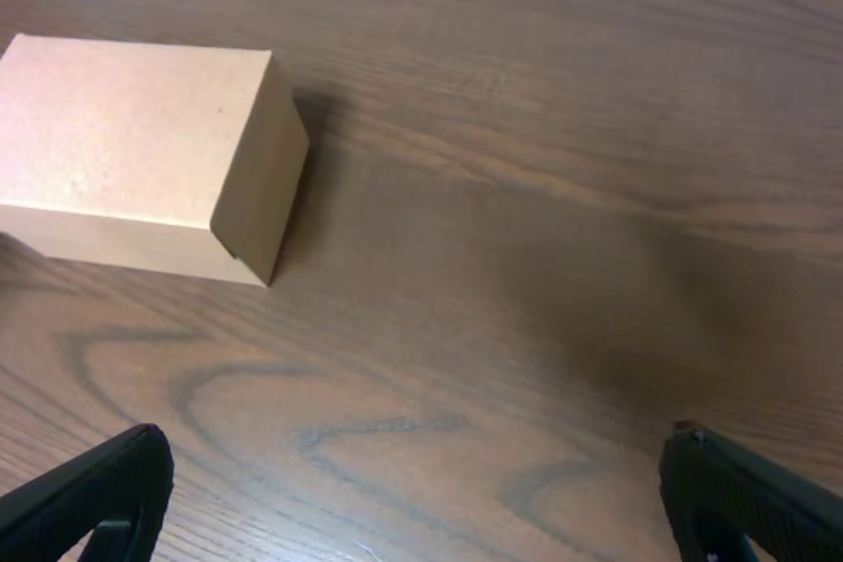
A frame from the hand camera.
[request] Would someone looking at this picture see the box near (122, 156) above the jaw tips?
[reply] Yes.
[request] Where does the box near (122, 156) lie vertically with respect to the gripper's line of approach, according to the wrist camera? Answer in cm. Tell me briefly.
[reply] It's 1.2 cm up.
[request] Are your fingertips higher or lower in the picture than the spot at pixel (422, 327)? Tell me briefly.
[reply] The fingertips are lower in the picture.
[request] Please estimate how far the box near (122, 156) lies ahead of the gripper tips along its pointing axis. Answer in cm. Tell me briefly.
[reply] The box near (122, 156): 23.2 cm.
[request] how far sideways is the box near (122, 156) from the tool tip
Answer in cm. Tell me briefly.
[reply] Close to 17.4 cm left.
